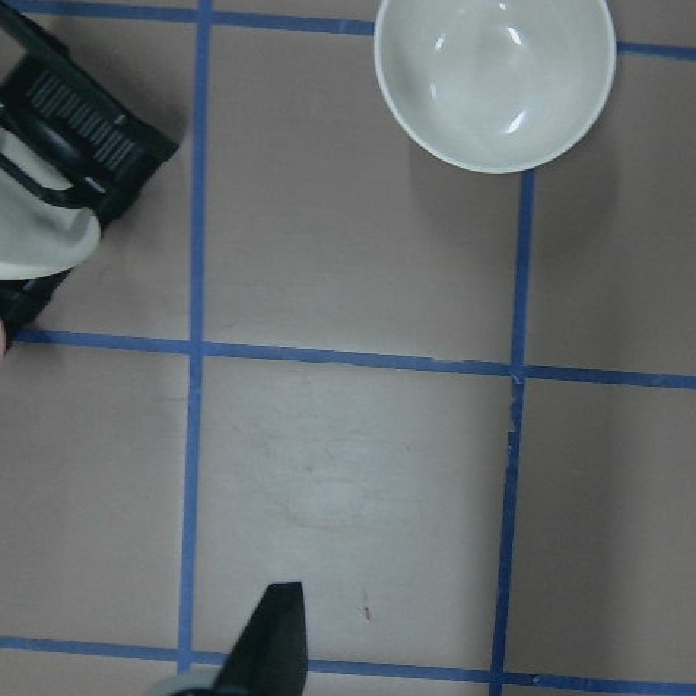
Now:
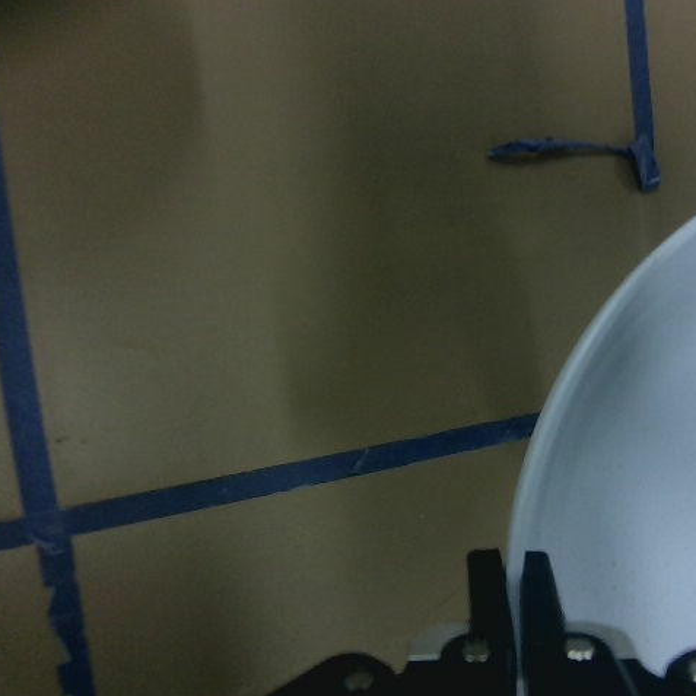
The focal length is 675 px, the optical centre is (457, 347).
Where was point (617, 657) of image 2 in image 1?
on the gripper
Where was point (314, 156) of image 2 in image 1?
[675, 227]
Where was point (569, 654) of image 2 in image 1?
on the gripper
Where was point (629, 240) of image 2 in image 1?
out of view
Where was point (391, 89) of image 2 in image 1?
out of view
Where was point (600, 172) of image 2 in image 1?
out of view
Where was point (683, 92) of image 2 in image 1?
out of view
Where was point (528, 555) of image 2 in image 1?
on the gripper
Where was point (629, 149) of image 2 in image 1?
out of view
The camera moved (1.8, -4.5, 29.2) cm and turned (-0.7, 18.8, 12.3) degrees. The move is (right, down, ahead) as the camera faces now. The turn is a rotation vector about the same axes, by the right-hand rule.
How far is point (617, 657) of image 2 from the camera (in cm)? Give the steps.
Match in image 1: it moves with the camera, so can't triangulate
Depth by eye ~ 11.1 cm
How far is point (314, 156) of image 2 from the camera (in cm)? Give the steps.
Match in image 1: (675, 227)
Lens distortion: small
Corrected for the turn = (675, 227) rotated by (0.7, -18.8, -12.3) degrees = (418, 205)
Shift in x = 418 - 314 = 104 px
Pixels from centre = 418 - 457 = -39 px
Depth = (focal length * move right - pixels from centre * move ahead) / shift = (675 * 1.8 - (-39) * 29.2) / 104 = (1215 - (-1138.8)) / 104 = 2353.8 / 104 = 22.6 cm
